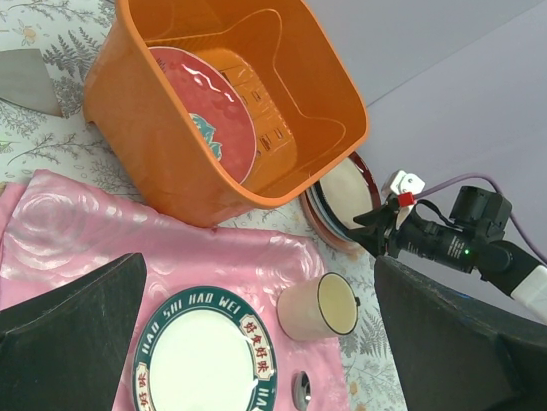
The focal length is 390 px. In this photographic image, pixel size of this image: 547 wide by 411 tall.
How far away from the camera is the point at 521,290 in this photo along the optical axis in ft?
1.60

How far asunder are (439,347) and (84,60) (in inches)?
21.40

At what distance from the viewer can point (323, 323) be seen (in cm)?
51.8

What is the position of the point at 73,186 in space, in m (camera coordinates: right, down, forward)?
(-0.205, -0.019, 0.394)

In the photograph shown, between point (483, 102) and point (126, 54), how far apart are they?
2.316 feet

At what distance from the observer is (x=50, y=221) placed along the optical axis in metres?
0.38

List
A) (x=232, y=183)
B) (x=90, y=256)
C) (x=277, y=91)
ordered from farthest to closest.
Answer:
(x=277, y=91) → (x=90, y=256) → (x=232, y=183)

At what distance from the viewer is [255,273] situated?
57.1 centimetres

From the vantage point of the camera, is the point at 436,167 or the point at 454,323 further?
the point at 436,167

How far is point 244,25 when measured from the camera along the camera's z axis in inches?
25.10

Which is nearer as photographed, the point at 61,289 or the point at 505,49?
the point at 61,289

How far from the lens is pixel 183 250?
1.556 ft

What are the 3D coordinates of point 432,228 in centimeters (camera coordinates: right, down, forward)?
(23.5, 3.4, 58.5)

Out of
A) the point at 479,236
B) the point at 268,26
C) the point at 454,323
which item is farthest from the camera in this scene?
the point at 268,26

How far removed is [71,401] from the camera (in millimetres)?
92

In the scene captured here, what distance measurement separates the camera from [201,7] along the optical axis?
0.53 m

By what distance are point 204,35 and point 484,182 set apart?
583mm

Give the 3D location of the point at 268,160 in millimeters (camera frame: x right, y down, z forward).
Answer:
(-9, -75, 662)

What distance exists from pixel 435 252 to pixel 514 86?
41.4 centimetres

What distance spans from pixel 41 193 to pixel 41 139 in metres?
0.08

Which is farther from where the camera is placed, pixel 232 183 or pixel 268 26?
pixel 268 26

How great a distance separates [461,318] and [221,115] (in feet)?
1.74

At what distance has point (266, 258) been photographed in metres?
0.58
